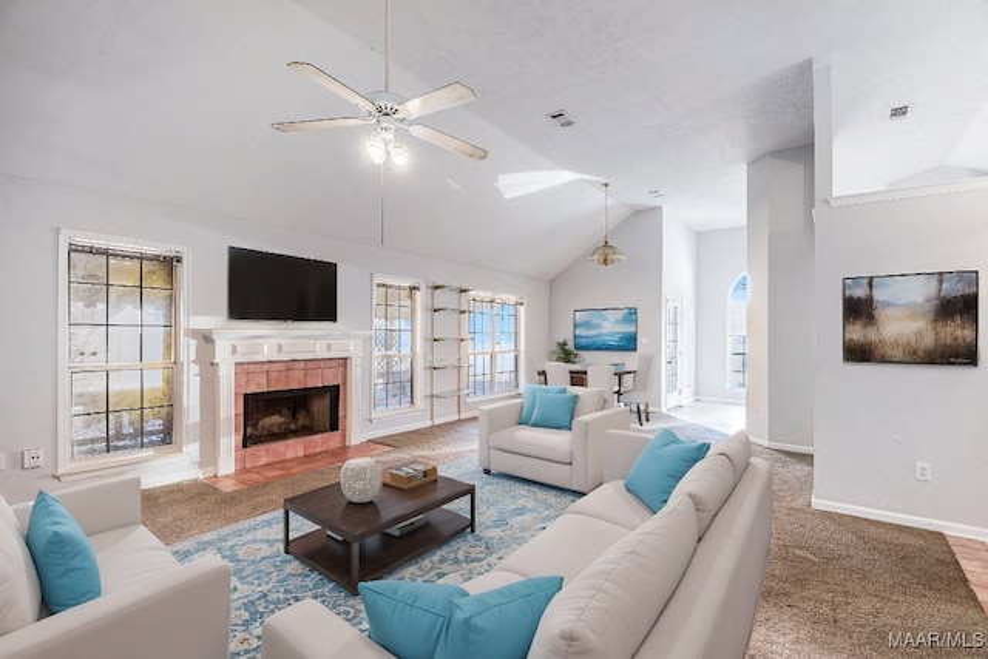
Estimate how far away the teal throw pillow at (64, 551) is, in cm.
142.4
